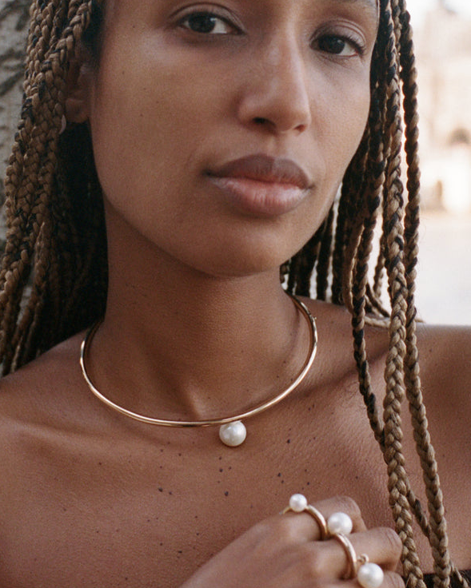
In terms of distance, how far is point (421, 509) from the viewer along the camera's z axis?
1.68m

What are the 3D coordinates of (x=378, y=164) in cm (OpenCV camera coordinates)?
(28, -25, 200)

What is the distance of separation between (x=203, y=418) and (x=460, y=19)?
61.6 m

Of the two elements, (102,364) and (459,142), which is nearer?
(102,364)

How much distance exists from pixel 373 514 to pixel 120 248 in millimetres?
691

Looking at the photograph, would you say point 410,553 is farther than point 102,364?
No

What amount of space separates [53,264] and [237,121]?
0.66 m

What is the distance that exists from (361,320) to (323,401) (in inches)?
6.7

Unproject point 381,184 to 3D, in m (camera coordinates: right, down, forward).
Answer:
(0.29, -0.21, 2.00)

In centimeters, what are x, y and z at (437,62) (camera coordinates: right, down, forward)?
(1140, -1305, 5870)

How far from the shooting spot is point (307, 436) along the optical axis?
1830 mm

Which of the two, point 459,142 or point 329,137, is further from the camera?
point 459,142

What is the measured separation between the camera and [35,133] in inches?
75.8

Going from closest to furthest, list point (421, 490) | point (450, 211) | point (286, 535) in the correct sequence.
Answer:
point (286, 535), point (421, 490), point (450, 211)

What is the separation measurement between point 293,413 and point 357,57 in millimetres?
641

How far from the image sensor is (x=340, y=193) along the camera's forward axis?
218 cm

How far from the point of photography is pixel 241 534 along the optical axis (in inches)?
63.1

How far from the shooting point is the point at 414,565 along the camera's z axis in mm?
1626

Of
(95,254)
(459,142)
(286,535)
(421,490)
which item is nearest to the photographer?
(286,535)

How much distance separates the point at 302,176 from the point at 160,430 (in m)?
0.56

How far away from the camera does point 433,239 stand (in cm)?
3200

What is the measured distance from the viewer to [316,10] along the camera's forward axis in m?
1.66

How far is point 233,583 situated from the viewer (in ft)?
4.77
